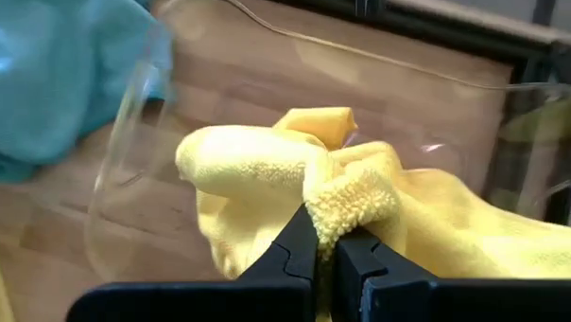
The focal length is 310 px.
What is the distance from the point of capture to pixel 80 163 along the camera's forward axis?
0.278 metres

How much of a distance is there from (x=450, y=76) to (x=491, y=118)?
0.170ft

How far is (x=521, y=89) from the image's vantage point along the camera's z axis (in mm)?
263

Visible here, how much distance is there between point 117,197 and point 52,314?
0.114 m

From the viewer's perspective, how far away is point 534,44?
0.259 metres

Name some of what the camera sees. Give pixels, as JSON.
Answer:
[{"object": "bright yellow fuzzy towel", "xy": [286, 173]}]

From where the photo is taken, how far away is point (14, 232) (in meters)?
0.274

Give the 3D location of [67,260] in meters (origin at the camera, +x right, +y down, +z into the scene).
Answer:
(-0.191, 0.088, 0.270)

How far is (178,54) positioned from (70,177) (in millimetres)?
147

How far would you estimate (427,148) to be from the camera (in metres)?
0.267

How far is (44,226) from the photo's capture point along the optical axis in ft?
0.896

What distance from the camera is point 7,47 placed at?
23.7cm

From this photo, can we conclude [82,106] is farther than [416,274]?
Yes

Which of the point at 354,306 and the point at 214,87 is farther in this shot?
the point at 214,87

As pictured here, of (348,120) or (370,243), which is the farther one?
(348,120)

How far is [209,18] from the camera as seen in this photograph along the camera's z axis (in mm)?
286

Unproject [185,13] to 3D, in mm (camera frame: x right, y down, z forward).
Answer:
(-93, -136, 287)

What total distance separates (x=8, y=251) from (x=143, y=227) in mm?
122
